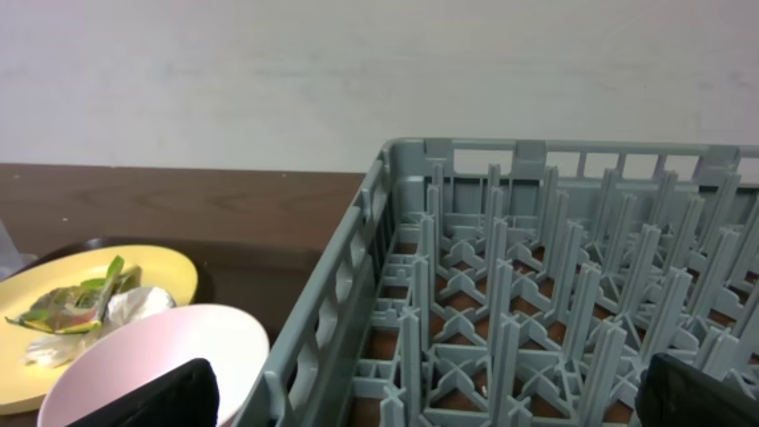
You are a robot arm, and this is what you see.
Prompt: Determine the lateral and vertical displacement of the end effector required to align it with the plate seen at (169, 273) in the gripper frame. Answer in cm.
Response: Left by 23 cm / down by 12 cm.

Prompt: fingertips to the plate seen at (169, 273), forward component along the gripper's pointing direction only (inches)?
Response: 11 in.

